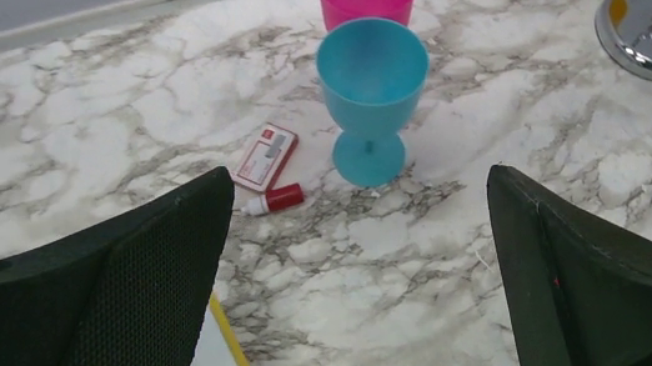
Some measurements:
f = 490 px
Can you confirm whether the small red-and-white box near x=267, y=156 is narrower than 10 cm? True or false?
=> True.
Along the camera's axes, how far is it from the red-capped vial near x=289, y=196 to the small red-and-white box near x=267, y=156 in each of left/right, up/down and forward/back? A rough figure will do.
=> Left 3 cm, up 4 cm, forward 2 cm.
